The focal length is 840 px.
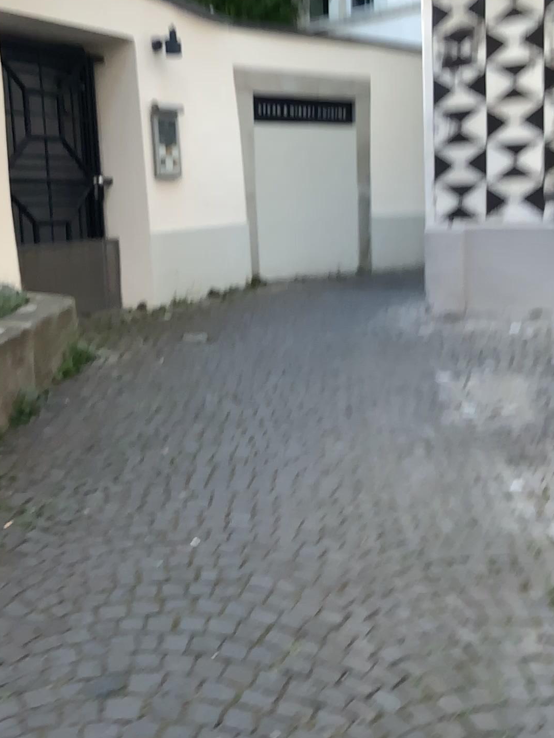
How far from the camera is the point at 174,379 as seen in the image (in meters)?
4.74

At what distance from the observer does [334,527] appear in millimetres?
2929

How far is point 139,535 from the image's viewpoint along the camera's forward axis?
112 inches

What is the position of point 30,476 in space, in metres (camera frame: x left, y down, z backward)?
(0.98, 0.43, -3.34)

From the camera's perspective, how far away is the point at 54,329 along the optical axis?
4.66m

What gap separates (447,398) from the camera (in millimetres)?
4381

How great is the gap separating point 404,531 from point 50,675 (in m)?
1.30

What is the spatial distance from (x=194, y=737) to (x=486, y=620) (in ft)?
3.00

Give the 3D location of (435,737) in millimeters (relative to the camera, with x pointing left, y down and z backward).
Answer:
(-350, 814, -1918)

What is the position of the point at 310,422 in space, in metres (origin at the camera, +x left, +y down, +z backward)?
(-0.16, 0.25, -4.04)

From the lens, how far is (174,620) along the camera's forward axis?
2.33m

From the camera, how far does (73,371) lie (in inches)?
192

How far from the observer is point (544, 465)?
344 cm

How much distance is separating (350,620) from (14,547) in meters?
1.14

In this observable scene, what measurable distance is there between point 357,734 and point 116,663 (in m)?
0.63

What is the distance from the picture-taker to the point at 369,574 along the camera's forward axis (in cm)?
262
